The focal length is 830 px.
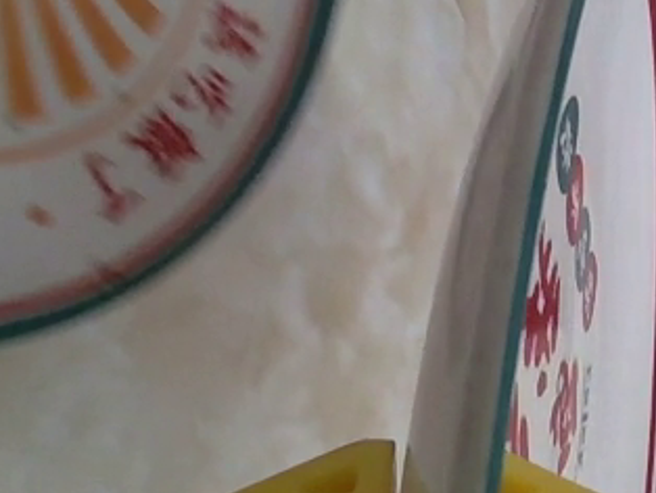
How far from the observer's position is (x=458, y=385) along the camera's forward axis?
0.063m

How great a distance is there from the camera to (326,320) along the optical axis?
0.951 feet

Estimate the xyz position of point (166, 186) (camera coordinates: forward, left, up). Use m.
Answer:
(0.175, 0.033, 0.013)

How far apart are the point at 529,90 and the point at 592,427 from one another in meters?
0.125

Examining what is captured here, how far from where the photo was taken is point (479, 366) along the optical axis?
0.063m

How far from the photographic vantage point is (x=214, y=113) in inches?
7.24

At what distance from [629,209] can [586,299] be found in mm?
22

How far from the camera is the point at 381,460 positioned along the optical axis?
0.286 ft

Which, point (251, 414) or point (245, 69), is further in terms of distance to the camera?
point (251, 414)

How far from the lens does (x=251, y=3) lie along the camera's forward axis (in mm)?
188

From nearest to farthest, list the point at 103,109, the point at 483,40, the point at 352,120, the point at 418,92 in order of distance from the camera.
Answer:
the point at 103,109, the point at 352,120, the point at 418,92, the point at 483,40

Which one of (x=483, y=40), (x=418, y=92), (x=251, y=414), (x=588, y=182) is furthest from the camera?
(x=483, y=40)

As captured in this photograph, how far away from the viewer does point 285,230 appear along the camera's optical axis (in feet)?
0.866

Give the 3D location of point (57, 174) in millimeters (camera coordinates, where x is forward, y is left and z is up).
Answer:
(155, 49, 13)

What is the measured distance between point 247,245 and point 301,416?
69 mm

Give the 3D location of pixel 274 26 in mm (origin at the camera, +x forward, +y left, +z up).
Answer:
(195, 12, 52)

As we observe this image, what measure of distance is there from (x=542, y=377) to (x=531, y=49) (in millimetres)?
76

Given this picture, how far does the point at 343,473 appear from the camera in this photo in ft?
0.278

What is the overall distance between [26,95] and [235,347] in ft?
0.393

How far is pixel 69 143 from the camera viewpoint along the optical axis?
0.157 m

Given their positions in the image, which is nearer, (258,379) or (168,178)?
(168,178)

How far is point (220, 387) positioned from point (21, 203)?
0.114 metres

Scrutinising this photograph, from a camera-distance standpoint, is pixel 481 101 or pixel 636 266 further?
pixel 481 101
